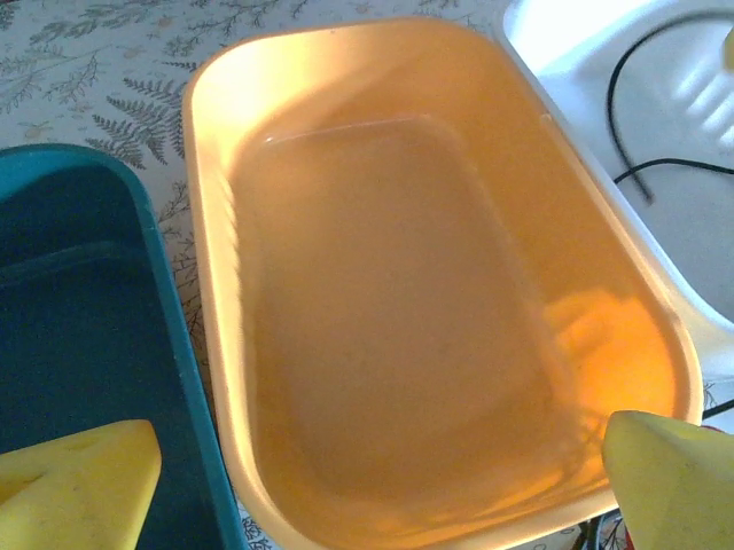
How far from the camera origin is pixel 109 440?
0.267 ft

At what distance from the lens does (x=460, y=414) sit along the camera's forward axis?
203mm

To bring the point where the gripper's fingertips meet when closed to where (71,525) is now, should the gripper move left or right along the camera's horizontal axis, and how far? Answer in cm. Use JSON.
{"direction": "left", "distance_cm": 5.0}

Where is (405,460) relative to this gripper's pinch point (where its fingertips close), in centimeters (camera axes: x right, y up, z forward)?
(1.3, -4.5, 9.9)

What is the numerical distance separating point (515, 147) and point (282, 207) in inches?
5.06

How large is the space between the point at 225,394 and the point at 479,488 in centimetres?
11.5

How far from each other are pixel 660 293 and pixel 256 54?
21.4 cm

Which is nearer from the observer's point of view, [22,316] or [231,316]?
[231,316]

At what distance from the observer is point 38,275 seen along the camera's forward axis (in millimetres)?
226

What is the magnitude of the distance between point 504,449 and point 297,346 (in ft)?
0.344

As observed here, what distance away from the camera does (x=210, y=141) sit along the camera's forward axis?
0.739 feet

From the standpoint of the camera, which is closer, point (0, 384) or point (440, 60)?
point (0, 384)

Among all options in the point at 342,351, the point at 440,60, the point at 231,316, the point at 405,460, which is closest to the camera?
the point at 231,316

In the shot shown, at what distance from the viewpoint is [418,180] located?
0.874 ft

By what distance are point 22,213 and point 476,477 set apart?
0.769 ft

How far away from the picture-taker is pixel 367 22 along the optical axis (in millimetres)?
237

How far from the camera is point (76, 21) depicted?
1.090 feet

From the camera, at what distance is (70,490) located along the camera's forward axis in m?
0.070

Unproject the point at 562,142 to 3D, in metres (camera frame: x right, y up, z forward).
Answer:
(0.086, 0.060, 0.199)

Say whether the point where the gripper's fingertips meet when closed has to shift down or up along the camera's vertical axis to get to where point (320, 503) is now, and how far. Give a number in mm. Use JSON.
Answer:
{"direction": "down", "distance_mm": 59}

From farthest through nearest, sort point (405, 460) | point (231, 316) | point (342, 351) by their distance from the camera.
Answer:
point (342, 351) → point (405, 460) → point (231, 316)

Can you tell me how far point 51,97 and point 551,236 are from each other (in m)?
0.323

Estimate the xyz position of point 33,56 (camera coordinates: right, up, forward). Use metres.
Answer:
(-0.237, 0.154, 0.311)

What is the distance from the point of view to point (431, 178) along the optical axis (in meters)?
0.267

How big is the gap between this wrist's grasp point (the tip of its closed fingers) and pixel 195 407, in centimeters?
6.9

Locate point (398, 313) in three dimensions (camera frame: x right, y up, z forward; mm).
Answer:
(14, -19, 225)

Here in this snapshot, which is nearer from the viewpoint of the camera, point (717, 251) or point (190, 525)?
point (190, 525)
